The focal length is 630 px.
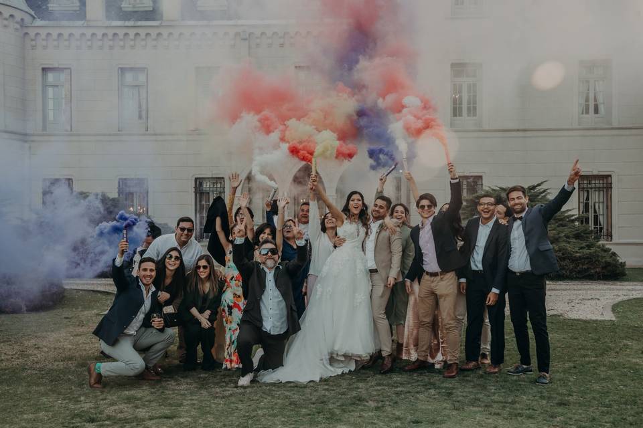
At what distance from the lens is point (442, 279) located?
7.50 meters

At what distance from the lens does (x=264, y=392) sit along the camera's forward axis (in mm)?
6746

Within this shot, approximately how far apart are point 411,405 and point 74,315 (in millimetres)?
8106

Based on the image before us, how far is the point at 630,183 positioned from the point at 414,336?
57.5 feet

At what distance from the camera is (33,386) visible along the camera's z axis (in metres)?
6.96

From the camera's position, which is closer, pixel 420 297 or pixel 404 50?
pixel 420 297

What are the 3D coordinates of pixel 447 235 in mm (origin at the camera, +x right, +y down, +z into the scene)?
(1492, 251, 7527)

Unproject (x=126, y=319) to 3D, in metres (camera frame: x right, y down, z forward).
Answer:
(-2.15, 1.17, 7.02)

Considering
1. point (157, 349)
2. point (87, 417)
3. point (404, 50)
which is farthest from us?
point (404, 50)

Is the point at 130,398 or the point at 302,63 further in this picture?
the point at 302,63

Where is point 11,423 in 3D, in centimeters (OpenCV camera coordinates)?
(-275, 186, 561)

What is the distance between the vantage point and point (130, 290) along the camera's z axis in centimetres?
709

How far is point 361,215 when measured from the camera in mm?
8031

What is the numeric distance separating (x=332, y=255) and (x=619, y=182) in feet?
58.9

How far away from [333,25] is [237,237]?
13.2 meters

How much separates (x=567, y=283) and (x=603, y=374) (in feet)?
33.5

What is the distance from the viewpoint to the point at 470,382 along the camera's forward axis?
7090mm

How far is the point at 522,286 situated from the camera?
707cm

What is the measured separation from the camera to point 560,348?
29.0 feet

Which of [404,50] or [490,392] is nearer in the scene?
[490,392]

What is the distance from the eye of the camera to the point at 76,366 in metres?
7.96

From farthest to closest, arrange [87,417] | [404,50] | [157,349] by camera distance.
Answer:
[404,50] → [157,349] → [87,417]

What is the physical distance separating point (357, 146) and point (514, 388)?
45.9ft
